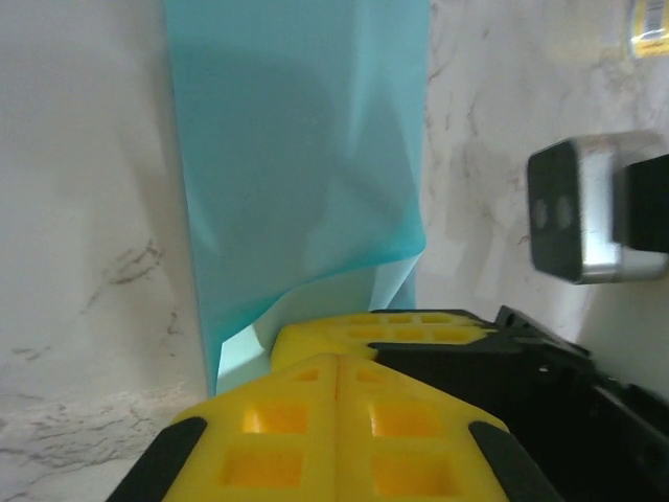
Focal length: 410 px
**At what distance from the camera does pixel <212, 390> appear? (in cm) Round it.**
12 centimeters

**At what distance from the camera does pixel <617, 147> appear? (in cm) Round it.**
10 centimeters

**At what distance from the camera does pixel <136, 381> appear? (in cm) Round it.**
11 centimeters

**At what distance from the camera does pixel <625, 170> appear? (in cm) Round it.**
10 centimeters

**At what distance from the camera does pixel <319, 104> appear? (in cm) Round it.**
12 centimeters

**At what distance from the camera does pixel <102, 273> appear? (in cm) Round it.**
9 centimeters

